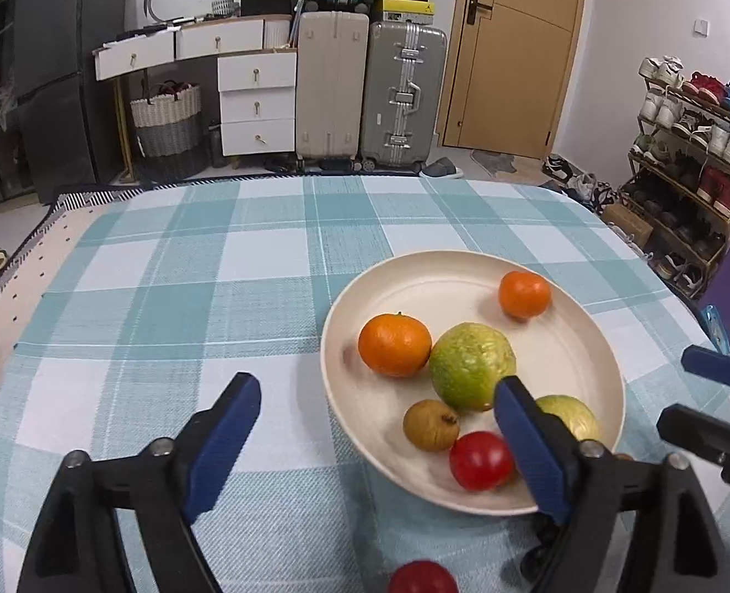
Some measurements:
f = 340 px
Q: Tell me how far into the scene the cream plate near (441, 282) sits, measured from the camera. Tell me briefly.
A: Close to 27.4 centimeters.
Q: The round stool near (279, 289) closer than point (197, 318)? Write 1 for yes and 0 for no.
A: I don't see a round stool.
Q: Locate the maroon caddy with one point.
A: I can't answer that: there isn't a maroon caddy in the photo.
